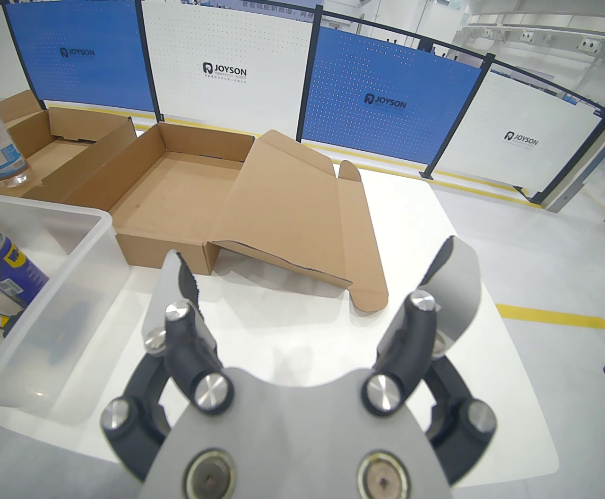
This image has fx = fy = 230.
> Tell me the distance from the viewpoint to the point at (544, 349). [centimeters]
It's 116.3 cm away.
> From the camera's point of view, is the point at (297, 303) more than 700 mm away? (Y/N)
N
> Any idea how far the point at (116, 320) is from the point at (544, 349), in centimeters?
It's about 190.0 cm.
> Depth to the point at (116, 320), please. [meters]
Roughly 0.256 m from the viewpoint.
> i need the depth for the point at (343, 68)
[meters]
I'd estimate 1.896 m.
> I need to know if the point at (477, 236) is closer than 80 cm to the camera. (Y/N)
N
